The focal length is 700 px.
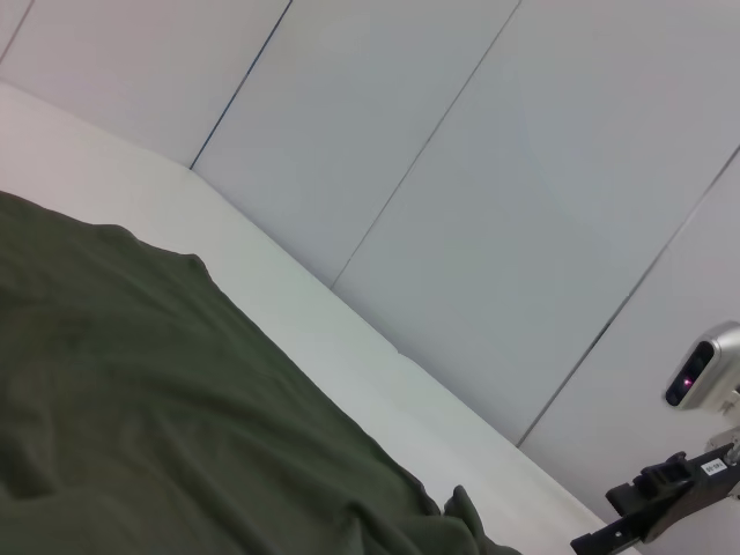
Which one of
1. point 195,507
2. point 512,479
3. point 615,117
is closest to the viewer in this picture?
point 195,507

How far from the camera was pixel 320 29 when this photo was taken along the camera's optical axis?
1.182 meters

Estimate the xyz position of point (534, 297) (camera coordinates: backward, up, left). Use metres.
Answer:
(-0.959, -0.021, -0.234)

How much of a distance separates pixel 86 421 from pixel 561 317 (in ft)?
2.302

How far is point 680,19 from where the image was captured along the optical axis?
3.031 ft

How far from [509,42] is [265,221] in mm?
482

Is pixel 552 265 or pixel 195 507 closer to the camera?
pixel 195 507

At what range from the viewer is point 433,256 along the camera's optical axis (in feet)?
3.416

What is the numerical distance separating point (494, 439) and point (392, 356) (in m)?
0.170

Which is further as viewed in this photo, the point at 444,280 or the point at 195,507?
the point at 444,280

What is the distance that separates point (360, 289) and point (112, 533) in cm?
81.7

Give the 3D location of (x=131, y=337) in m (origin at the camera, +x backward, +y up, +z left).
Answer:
(-0.487, -0.037, 0.159)

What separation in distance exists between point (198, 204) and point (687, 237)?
67.1 cm

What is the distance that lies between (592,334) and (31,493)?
0.762 m

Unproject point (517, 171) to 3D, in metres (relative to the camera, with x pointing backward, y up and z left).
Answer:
(-1.000, 0.157, -0.219)

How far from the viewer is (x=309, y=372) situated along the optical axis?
0.669 meters

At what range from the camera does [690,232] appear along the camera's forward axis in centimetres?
87.8

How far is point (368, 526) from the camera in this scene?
0.433 m

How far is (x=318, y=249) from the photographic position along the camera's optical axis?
1.141 metres

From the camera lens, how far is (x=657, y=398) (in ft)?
2.833

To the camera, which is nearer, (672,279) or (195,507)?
(195,507)

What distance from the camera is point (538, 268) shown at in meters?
0.963

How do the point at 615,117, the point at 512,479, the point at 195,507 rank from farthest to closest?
the point at 615,117 → the point at 512,479 → the point at 195,507
